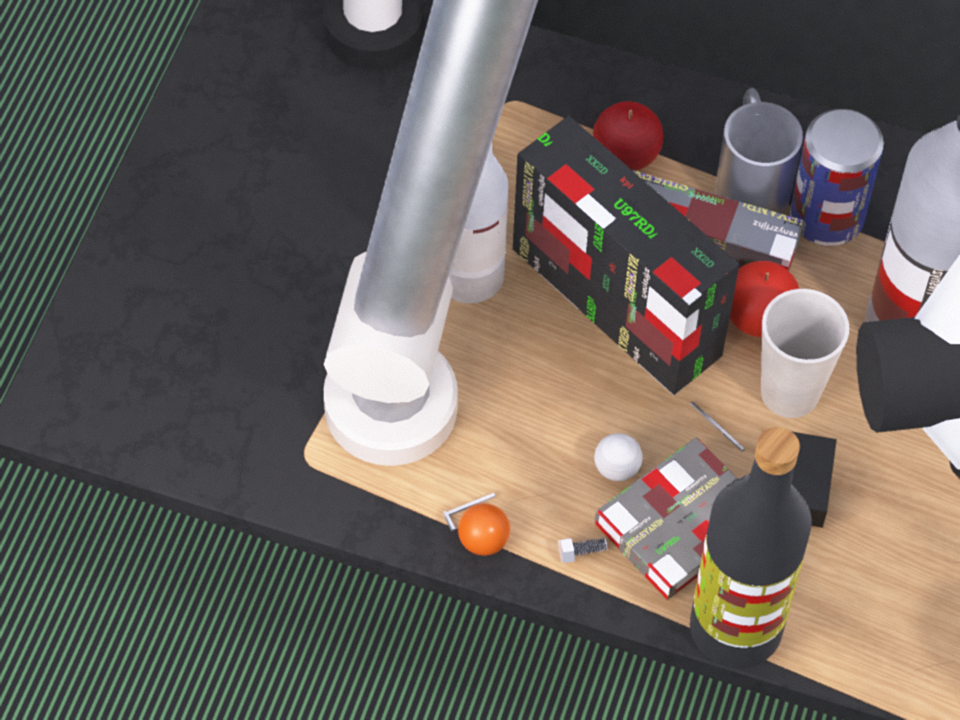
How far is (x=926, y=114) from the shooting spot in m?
2.687

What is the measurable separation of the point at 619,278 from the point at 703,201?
0.502 ft

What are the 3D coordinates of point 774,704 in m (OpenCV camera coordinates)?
(0.315, 0.368, 2.845)

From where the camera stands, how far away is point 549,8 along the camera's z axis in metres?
2.743

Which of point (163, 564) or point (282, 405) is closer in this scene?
point (282, 405)

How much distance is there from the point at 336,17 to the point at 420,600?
2.450ft

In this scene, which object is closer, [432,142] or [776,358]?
[432,142]

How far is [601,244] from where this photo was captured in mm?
2198

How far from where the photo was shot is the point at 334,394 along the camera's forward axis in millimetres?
2224

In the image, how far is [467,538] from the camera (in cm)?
216.2

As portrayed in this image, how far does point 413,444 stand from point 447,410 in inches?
1.65

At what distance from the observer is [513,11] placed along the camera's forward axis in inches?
67.79

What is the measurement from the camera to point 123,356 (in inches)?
89.80

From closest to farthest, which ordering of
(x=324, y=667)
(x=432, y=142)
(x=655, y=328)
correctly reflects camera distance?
(x=432, y=142) → (x=655, y=328) → (x=324, y=667)

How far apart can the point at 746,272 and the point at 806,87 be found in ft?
1.643

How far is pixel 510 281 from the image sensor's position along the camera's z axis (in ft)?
7.631

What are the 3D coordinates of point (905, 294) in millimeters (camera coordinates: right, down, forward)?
(352, -54, 2203)
